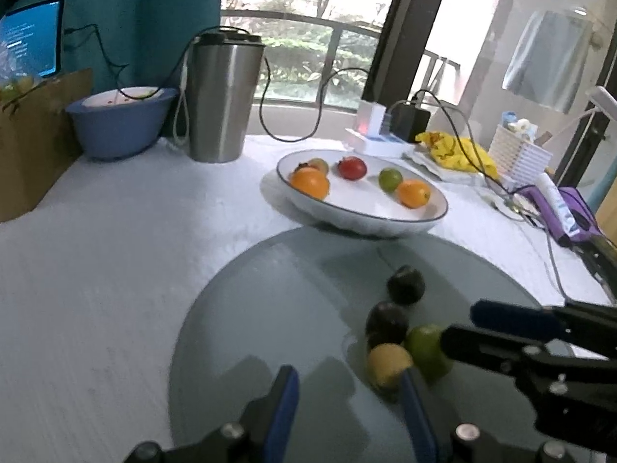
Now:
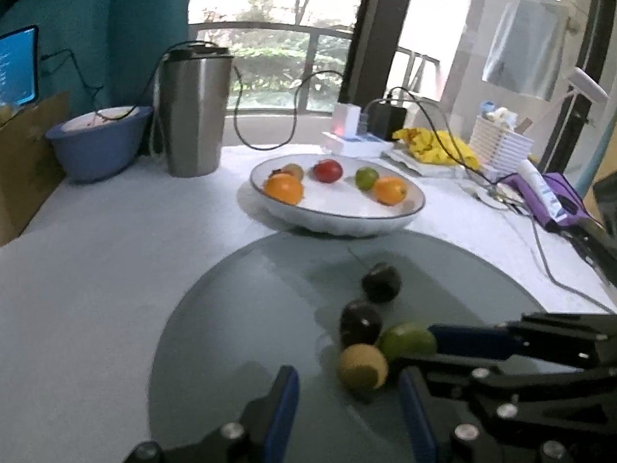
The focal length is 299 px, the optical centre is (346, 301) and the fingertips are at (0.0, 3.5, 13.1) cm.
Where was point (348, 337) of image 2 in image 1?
[376, 337]
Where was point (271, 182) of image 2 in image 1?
[298, 175]
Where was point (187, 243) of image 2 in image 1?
[209, 231]
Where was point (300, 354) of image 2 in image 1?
[325, 352]
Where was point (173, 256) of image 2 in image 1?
[195, 243]
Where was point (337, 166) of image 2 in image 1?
[362, 164]
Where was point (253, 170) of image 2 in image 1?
[279, 161]
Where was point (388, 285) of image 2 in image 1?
[413, 287]
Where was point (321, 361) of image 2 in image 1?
[347, 359]
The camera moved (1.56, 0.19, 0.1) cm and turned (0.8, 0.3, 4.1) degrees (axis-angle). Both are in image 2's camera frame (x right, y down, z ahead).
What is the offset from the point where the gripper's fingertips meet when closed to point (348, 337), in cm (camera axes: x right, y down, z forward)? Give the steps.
Same point in image 1: (376, 337)
Lens distortion: small
With the camera's turn undone = (376, 337) rotated by (-0.8, -0.3, -4.1) degrees = (377, 339)
Disparity in x = 377 − 348 = 29 px
Pixels from centre = 377 − 346 = 31 px
Depth = (focal length × move right − pixels from centre × move ahead) / disparity = (299 × 1.56 − 31 × 0.1) / 29 = (466.44 − 3.1) / 29 = 463.34 / 29 = 16.0 cm
Right of the camera = (x − centre x) × depth / focal length = (348 − 346) × 16.0 / 299 = 0.1 cm
Down from the camera = (y − centre y) × depth / focal length = (337 − 301) × 16.0 / 299 = 1.9 cm
Offset = (right, down, depth) − fingertips = (0.1, 1.9, 16.0) − (0.0, 3.5, 13.1) = (0.1, -1.6, 2.9) cm
If I closed now, would that point be between the fingertips? no
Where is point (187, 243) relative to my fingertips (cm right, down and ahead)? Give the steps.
Same point in image 1: (209, 231)
Lens distortion: too large to triangulate
Estimated depth ≈ 21.6 cm
Right of the camera ≈ -13.0 cm
Down from the camera ≈ -4.7 cm
Offset = (right, down, depth) − fingertips = (-13.0, -4.7, 21.6) − (0.0, 3.5, 13.1) = (-13.0, -8.2, 8.5) cm
If I closed now, would that point be between the fingertips? no
